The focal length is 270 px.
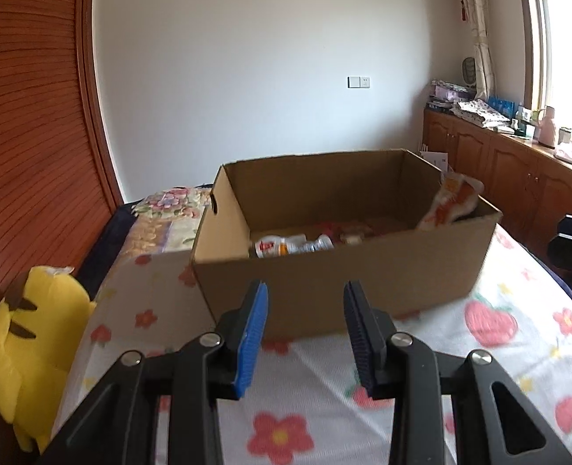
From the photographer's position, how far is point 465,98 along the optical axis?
4.817 ft

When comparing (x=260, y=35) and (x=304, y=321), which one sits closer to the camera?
(x=304, y=321)

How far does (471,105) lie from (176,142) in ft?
6.891

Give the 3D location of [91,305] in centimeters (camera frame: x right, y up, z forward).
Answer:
(-41.7, -15.9, 45.2)

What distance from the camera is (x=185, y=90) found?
1.599 meters

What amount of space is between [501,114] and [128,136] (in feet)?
8.774

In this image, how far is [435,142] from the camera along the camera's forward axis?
5.881ft

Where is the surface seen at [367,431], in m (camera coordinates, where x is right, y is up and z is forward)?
(0.064, -0.169, 0.175)

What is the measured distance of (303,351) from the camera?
0.257m

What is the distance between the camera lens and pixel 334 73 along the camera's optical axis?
164.0 centimetres

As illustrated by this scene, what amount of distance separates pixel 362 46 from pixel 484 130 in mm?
1022

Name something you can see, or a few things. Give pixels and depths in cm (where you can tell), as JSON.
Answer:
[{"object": "yellow plush toy", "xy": [30, 349]}, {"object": "wooden wardrobe", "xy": [22, 124]}, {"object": "orange-and-white bag", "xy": [451, 201], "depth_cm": 28.5}, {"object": "open cardboard box", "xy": [344, 273], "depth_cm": 21.9}]

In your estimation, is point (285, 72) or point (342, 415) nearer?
point (342, 415)

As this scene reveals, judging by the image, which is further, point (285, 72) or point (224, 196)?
point (285, 72)

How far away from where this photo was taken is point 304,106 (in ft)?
5.776

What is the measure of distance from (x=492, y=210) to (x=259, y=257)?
242 mm

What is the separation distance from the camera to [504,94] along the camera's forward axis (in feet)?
4.102

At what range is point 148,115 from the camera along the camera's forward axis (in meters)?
1.653
